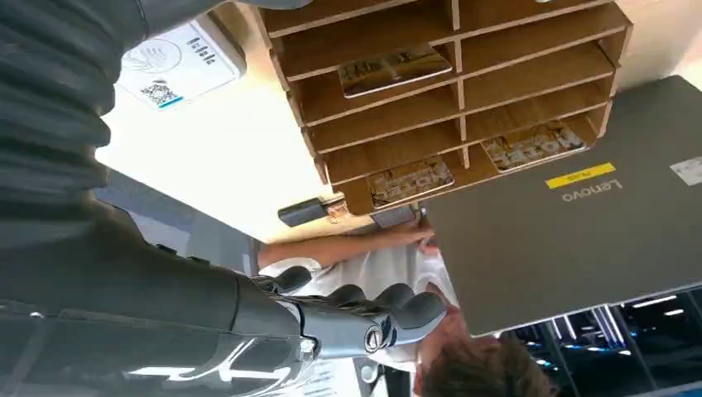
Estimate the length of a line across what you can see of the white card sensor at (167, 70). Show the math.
Actual span ~ 8.5 cm
Endpoints: (125, 89), (230, 42)
Span in pixels = sqrt((230 - 125)**2 + (89 - 42)**2) = 115 px
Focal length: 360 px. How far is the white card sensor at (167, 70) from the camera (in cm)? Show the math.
Distance from the camera = focal length * actual span / span in pixels = 360 * 8.5 / 115 = 26.6 cm
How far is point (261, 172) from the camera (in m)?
0.45
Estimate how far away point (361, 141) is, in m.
0.24
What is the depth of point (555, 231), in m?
0.38
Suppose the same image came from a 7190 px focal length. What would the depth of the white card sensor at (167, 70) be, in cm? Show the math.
Distance from the camera = focal length * actual span / span in pixels = 7190 * 8.5 / 115 = 531.4 cm
